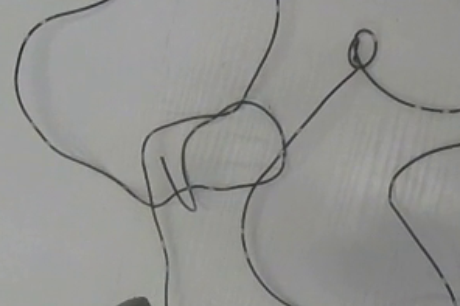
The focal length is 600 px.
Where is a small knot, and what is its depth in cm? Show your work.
Position in the image: (365, 38)
Opposite edges: (356, 69), (369, 30)
Apparent span = sqrt((369 - 356)**2 + (69 - 30)**2) = 41 px
Physical span ~ 2.1 cm
Distance from the camera = focal length * physical span / apparent span = 600 * 2.1 / 41 = 30.7 cm
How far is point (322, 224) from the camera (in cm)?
32.0
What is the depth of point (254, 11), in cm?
31.8
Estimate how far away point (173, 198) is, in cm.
33.3
